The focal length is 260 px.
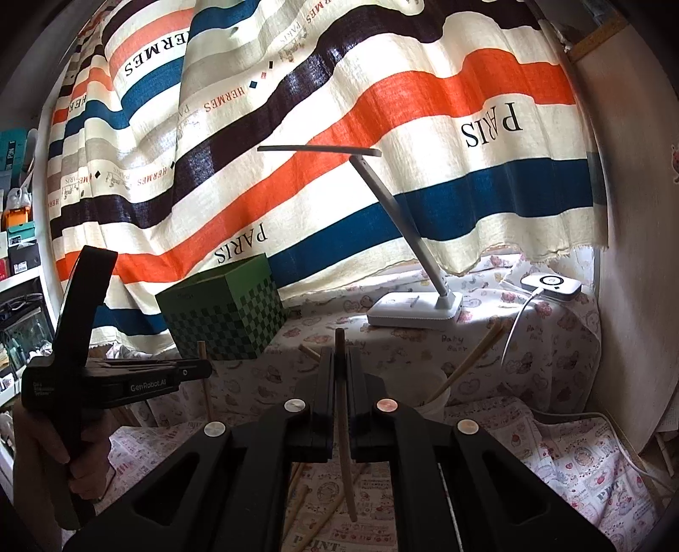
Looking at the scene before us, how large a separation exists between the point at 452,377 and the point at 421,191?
206 mm

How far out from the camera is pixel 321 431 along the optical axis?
7.0 centimetres

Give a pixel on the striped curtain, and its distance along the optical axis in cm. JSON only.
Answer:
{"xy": [382, 106], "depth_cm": 24.9}

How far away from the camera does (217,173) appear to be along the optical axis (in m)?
0.380

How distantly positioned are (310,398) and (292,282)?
407 mm

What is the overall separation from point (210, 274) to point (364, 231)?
0.316m

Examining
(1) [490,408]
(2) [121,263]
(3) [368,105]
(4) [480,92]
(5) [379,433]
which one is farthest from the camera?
(2) [121,263]

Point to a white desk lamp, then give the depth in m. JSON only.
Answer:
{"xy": [414, 312], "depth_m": 0.336}

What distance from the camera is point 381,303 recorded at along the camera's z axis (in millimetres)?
392

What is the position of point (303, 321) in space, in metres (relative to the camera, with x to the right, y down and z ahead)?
(-0.064, 0.062, 0.457)

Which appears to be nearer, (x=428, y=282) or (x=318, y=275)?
(x=428, y=282)

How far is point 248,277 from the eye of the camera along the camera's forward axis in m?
0.380

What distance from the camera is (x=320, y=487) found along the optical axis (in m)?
0.265

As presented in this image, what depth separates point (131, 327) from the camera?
44.2cm

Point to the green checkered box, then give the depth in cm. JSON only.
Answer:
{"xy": [223, 314], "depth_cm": 34.6}

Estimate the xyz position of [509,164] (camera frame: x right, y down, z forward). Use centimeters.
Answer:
(18.9, -13.6, 22.3)

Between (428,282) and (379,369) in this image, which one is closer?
(379,369)

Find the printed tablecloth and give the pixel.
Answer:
(552, 459)

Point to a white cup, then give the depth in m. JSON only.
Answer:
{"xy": [437, 404], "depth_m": 0.253}

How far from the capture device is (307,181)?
15.75 inches

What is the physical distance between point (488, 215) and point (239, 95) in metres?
0.460

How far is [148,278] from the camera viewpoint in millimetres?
421
